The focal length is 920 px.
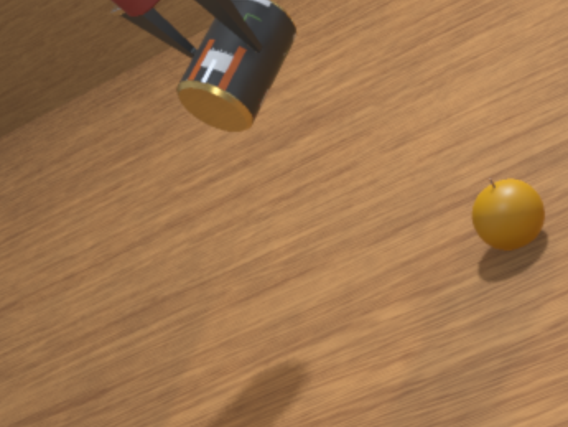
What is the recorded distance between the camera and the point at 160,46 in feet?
9.53

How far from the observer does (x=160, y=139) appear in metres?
1.95

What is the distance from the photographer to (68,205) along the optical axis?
1.88 metres

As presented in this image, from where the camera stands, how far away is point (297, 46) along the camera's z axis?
202.9 centimetres

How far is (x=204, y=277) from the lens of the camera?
3.915ft
